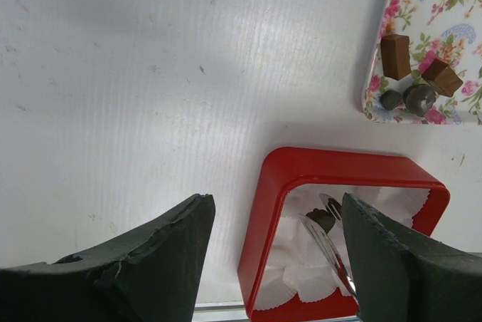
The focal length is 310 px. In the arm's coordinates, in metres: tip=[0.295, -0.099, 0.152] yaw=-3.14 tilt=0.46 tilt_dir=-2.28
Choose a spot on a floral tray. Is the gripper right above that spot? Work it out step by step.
Floral tray: at (472, 25)
Where the gripper would land: (229, 102)
Error right in the picture ≈ 0.227 m
Error up in the picture ≈ 0.055 m
Picture right, in the arm's axes = (cos(yaw), sin(yaw)) = (cos(-3.14), sin(-3.14)) = (-1.000, -0.002)
Picture up, in the arm's axes = (-sin(yaw), cos(yaw)) = (0.002, -1.000)
Move = error right × picture right + error up × picture up = 0.227 × (-1.000, -0.002) + 0.055 × (0.002, -1.000) = (-0.227, -0.055) m
New position = tip + move = (0.295, -0.099) + (-0.227, -0.055) = (0.068, -0.154) m
Distance to move = √((-0.227)² + (-0.055)²) = 0.234 m
Lined up (within 0.02 m)? 0.234 ≥ 0.02, so no
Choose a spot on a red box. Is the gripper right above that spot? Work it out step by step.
Red box: at (293, 166)
Where the gripper would land: (229, 102)
Error right in the picture ≈ 0.045 m
Error up in the picture ≈ -0.047 m
Picture right, in the arm's axes = (cos(yaw), sin(yaw)) = (cos(-3.14), sin(-3.14)) = (-1.000, -0.002)
Picture up, in the arm's axes = (-sin(yaw), cos(yaw)) = (0.002, -1.000)
Move = error right × picture right + error up × picture up = 0.045 × (-1.000, -0.002) + (-0.047) × (0.002, -1.000) = (-0.045, 0.047) m
New position = tip + move = (0.295, -0.099) + (-0.045, 0.047) = (0.250, -0.052) m
Distance to move = √((-0.045)² + 0.047²) = 0.065 m
Lined up (within 0.02 m)? 0.065 ≥ 0.02, so no
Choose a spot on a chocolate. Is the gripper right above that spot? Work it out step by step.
Chocolate: at (394, 43)
Where the gripper would land: (229, 102)
Error right in the picture ≈ 0.134 m
Error up in the picture ≈ 0.046 m
Picture right, in the arm's axes = (cos(yaw), sin(yaw)) = (cos(-3.14), sin(-3.14)) = (-1.000, -0.002)
Picture up, in the arm's axes = (-sin(yaw), cos(yaw)) = (0.002, -1.000)
Move = error right × picture right + error up × picture up = 0.134 × (-1.000, -0.002) + 0.046 × (0.002, -1.000) = (-0.134, -0.046) m
New position = tip + move = (0.295, -0.099) + (-0.134, -0.046) = (0.161, -0.145) m
Distance to move = √((-0.134)² + (-0.046)²) = 0.142 m
Lined up (within 0.02 m)? 0.142 ≥ 0.02, so no
